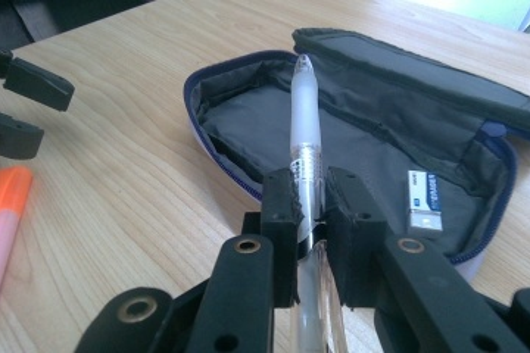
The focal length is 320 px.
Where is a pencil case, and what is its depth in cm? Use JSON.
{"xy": [415, 115], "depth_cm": 23.2}
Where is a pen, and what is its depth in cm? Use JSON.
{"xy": [2, 200], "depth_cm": 20.1}
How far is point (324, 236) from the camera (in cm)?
9.1
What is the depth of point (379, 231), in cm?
7.3
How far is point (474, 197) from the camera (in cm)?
20.4
